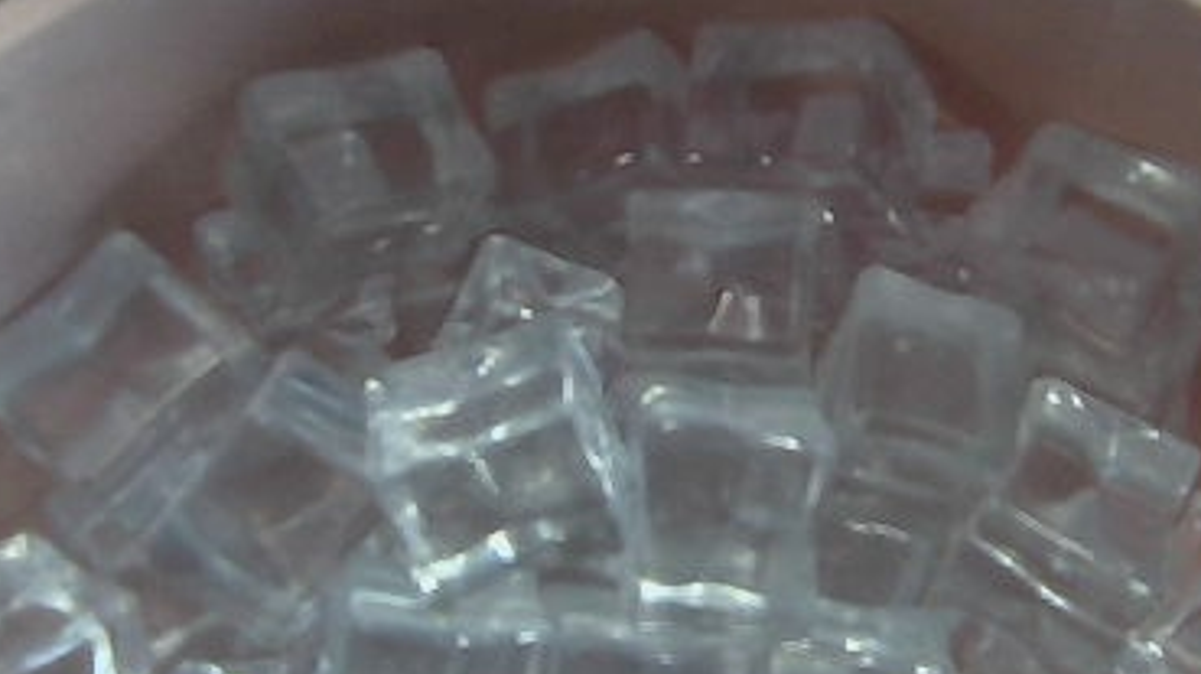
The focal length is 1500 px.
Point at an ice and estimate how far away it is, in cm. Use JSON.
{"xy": [118, 359], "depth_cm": 17.2}
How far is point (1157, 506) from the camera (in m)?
0.18
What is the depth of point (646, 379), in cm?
17.5
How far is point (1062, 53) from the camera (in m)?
0.16
